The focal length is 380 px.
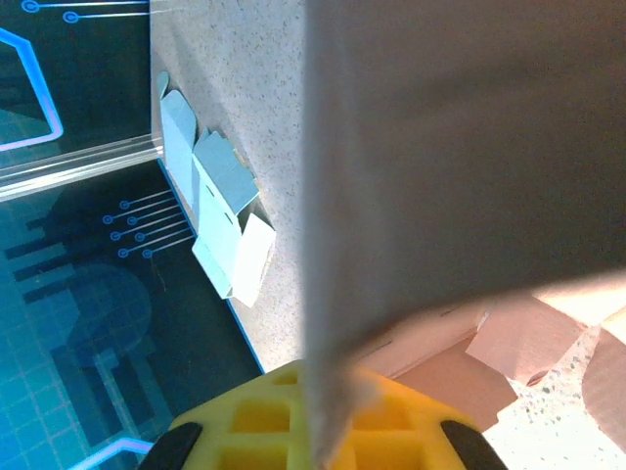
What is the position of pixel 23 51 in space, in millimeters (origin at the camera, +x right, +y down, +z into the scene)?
(-376, -243, 491)

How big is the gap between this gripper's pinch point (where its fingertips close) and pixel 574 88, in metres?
0.12

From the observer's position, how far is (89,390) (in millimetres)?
640

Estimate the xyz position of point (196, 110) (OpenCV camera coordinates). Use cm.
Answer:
(-14.8, -16.1, 47.6)

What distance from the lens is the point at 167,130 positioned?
0.55 metres

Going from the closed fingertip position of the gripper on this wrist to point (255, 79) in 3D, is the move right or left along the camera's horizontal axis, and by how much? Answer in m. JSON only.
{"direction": "left", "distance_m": 0.051}

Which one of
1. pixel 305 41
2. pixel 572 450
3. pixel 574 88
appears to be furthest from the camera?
pixel 305 41

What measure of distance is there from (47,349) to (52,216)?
0.24m

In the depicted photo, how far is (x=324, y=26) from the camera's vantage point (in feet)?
0.75

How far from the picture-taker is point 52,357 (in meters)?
0.64

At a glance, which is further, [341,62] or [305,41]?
[305,41]

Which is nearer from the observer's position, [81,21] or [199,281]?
[81,21]

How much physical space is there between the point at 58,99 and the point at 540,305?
696 mm

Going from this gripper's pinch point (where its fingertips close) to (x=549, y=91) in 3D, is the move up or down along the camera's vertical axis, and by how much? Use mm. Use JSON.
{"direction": "up", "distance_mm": 86}

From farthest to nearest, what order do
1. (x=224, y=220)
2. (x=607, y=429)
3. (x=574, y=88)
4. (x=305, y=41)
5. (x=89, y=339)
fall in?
1. (x=89, y=339)
2. (x=224, y=220)
3. (x=305, y=41)
4. (x=607, y=429)
5. (x=574, y=88)

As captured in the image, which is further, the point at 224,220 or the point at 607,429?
the point at 224,220

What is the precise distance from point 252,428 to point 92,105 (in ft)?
2.34

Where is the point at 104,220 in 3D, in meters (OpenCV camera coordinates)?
(-0.405, -0.035, 0.732)

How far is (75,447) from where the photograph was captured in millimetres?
609

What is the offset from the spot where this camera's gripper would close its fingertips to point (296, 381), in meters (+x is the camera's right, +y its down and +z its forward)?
(-0.005, -0.005, -0.013)

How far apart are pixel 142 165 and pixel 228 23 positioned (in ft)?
1.79

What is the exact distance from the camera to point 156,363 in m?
0.69

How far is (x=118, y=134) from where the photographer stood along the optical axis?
73.8cm

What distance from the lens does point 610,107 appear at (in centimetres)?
12.1

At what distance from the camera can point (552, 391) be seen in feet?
0.64

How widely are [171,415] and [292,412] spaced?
0.71 meters

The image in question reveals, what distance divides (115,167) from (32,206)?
0.16 m
